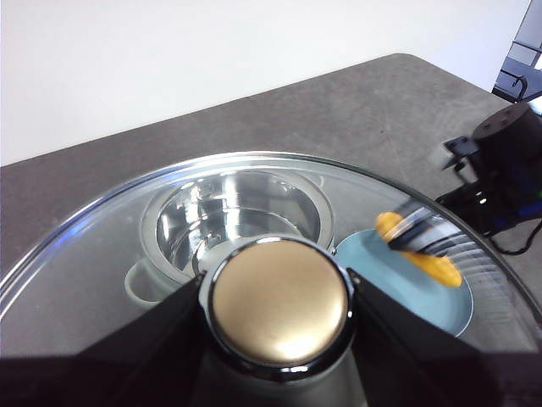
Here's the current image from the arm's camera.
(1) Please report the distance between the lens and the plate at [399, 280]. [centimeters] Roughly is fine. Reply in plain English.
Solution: Depth: 56 cm.
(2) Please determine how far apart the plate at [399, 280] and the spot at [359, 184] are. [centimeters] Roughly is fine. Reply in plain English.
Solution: roughly 39 cm
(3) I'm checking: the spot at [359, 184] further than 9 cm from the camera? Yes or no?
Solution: yes
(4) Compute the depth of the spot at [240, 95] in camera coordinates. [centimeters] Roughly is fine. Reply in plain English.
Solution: It's roughly 95 cm from the lens.
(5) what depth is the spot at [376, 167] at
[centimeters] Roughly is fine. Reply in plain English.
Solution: Somewhere near 76 cm.
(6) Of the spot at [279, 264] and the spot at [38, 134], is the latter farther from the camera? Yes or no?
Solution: yes
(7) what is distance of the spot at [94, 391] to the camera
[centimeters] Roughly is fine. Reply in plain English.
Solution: The spot at [94, 391] sits about 6 cm away.
